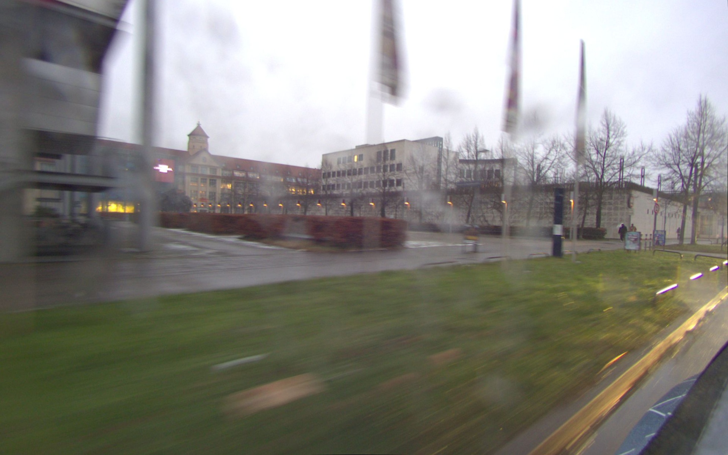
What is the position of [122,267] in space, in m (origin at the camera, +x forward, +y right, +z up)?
(9.07, -5.70, -1.03)

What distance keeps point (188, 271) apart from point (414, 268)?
5740 millimetres

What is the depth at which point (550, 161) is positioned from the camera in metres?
38.5

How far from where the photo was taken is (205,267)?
9669 mm

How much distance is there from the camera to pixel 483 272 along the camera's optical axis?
964cm

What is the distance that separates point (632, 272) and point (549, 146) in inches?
1307

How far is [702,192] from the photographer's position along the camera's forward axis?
3112 cm

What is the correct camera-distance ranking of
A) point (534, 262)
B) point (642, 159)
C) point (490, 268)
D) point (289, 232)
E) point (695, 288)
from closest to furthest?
point (695, 288)
point (490, 268)
point (534, 262)
point (289, 232)
point (642, 159)

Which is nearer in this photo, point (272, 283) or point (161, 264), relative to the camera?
point (272, 283)

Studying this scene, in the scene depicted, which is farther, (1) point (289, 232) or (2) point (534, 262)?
(1) point (289, 232)

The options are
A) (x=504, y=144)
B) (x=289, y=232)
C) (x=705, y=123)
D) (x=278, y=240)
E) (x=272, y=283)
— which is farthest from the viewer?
(x=504, y=144)

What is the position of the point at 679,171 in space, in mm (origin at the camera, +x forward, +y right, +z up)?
(27019, 22990, 3571)

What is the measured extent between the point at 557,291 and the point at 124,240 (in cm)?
1709

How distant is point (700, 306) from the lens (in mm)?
6542

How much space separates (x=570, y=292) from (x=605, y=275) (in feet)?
11.6

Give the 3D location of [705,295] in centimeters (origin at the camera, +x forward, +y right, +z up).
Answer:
(754, 693, -140)

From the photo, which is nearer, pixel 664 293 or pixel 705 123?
pixel 664 293

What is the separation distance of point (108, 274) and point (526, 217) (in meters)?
51.2

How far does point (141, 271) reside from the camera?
28.5 feet

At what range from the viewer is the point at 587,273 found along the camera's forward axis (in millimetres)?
10312

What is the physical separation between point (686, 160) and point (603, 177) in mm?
6341

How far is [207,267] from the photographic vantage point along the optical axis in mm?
9677

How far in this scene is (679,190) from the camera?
90.3 ft
